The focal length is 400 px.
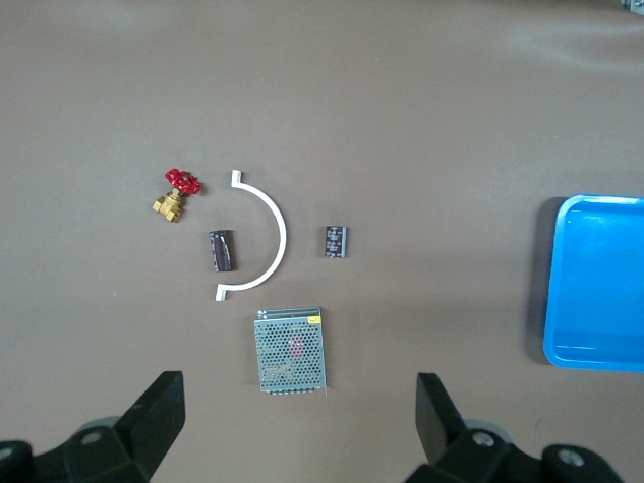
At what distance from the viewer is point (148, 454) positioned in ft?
0.400

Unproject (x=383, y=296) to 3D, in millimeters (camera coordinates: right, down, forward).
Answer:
(95, 86, 615)

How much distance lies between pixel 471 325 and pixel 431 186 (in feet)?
0.748

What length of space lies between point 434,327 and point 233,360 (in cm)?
32.2

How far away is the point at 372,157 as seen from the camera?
60.3 centimetres

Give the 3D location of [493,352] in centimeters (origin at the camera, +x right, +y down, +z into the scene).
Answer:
(27.3, 17.6, 61.9)

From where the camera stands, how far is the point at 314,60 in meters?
0.595

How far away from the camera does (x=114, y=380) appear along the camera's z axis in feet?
2.043

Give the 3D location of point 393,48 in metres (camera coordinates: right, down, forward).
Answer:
(0.108, -0.292, 0.594)

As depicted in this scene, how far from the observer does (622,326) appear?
0.614m

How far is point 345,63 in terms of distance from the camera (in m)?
0.595

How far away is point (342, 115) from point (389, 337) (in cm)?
35.0

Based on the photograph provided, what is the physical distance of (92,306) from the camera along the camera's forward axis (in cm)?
61.6

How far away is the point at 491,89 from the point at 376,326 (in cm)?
40.4

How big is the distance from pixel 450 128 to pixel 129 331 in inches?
23.23

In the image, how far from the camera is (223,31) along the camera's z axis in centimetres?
59.2

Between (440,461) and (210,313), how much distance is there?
1.861 feet

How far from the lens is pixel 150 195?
607 millimetres
